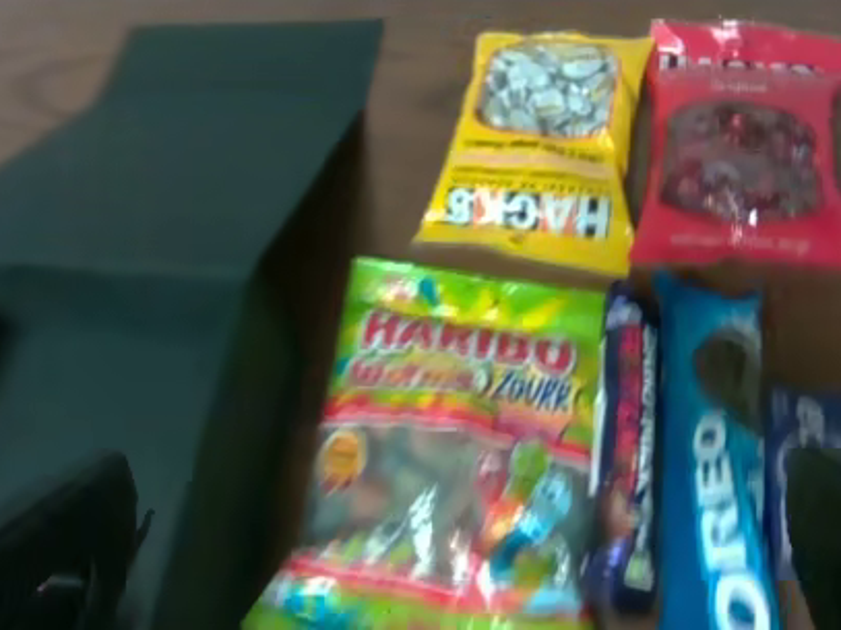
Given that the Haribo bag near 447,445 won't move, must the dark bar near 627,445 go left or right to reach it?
left
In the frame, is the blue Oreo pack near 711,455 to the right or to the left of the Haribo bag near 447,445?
right
